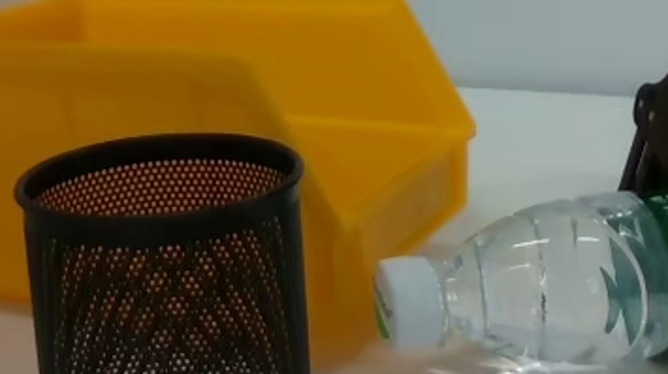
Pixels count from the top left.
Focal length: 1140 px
Question: Width across the cap seen at <409, 307>, please.
Options: 2.4 cm | 4.8 cm | 10.0 cm
Answer: 2.4 cm

Question: What distance is the yellow bin seen at <339, 77> from the camera at?
Options: 31.8 cm | 83.3 cm | 51.5 cm | 134.6 cm
Answer: 51.5 cm

Question: Determine the distance from the cap seen at <409, 307> to the yellow bin seen at <339, 77>.
Options: 44.6 cm | 16.0 cm | 9.6 cm | 26.7 cm
Answer: 16.0 cm

